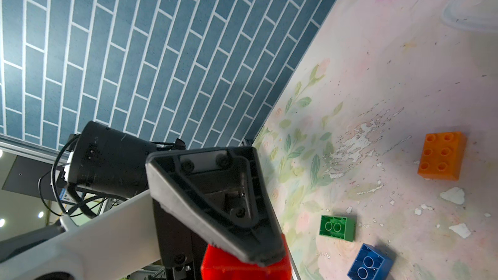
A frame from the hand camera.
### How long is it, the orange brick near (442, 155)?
It's about 5.1 cm long.

